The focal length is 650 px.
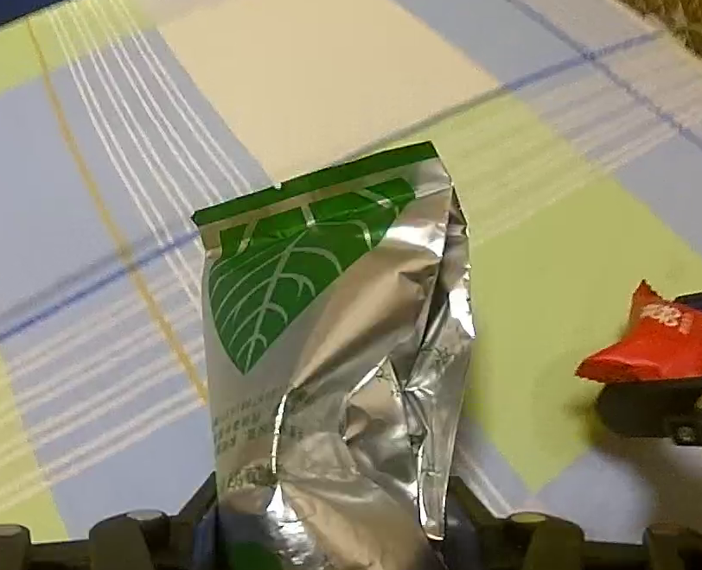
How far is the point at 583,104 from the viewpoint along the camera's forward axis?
34.4 cm

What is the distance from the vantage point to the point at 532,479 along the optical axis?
0.711 ft

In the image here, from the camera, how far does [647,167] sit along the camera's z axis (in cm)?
31.7

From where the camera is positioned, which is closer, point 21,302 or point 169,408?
point 169,408

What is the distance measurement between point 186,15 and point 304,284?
0.317 metres

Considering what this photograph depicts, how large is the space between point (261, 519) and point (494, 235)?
19.9 centimetres

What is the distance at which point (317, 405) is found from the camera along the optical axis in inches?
5.12

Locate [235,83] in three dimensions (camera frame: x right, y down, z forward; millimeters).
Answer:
(-64, -113, 345)

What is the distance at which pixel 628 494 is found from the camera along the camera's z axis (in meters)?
0.212

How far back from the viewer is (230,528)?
4.63 inches

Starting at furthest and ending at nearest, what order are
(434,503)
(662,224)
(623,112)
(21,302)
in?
(623,112)
(662,224)
(21,302)
(434,503)

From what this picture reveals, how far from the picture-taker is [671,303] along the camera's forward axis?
192 mm

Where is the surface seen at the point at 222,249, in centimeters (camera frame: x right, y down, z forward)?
(-3.3, -0.9, 16.2)

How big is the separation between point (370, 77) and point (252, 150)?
8.6cm

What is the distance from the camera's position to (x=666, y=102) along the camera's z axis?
0.353 m

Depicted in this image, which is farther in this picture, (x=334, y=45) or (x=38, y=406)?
(x=334, y=45)

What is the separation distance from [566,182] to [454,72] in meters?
0.098
